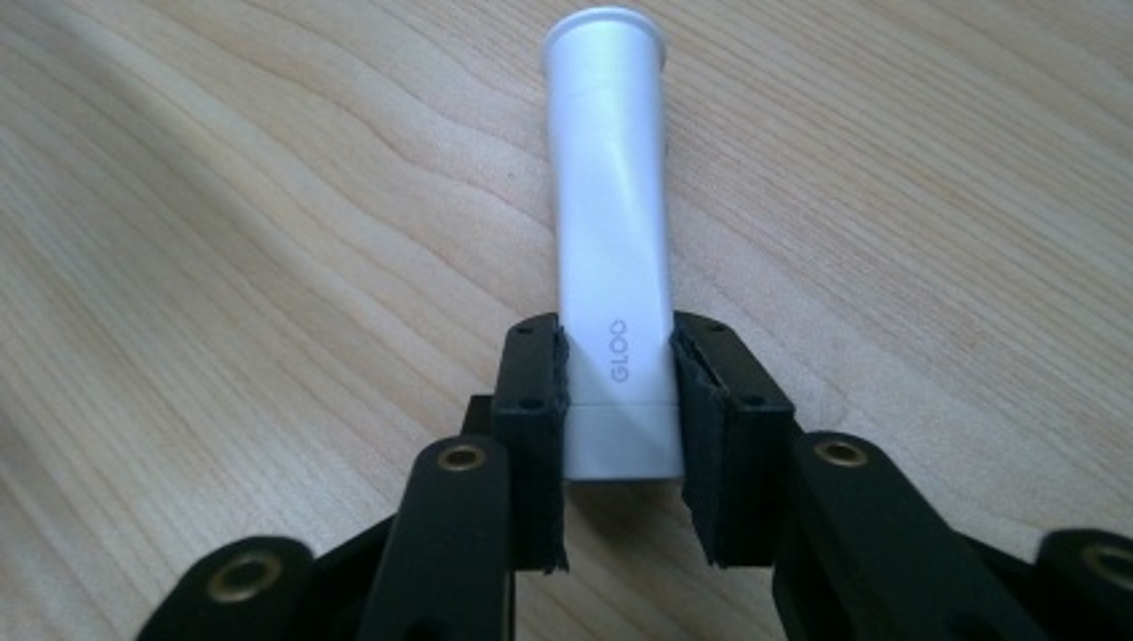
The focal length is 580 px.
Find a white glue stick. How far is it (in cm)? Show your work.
Position in the image: (602, 46)
Edges: (560, 246), (667, 242)
Apparent size = √((667 − 560)² + (246 − 242)²) = 107 px
Actual size ≈ 1.6 cm
Distance = focal length × actual size / apparent size = 580 × 1.6 / 107 = 8.7 cm
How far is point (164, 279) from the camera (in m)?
0.123
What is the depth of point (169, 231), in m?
0.127
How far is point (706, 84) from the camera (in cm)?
13.9
